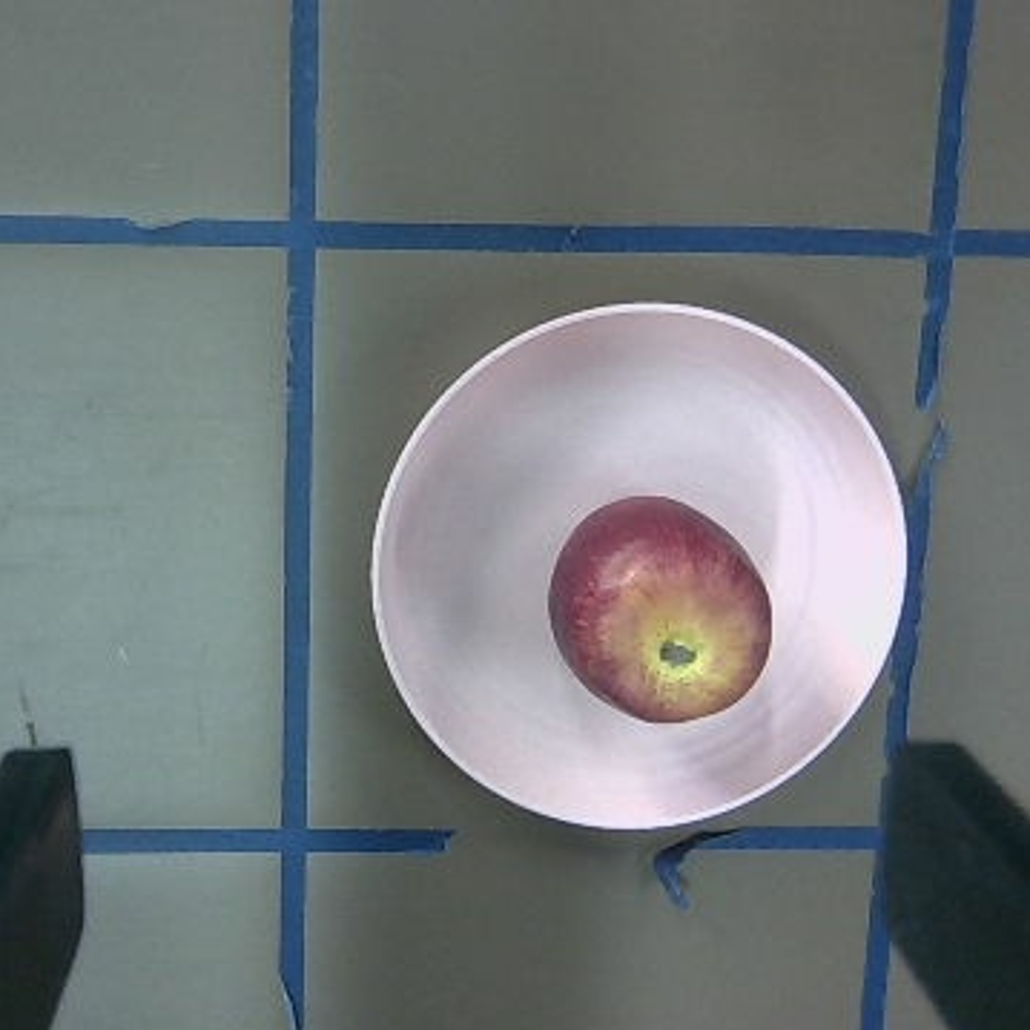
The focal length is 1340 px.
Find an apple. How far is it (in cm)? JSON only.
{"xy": [661, 615], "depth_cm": 43.9}
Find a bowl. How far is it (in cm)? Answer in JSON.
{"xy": [687, 403], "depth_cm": 49.8}
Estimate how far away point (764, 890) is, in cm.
53.9
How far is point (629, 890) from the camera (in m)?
0.54
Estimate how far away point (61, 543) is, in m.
0.50
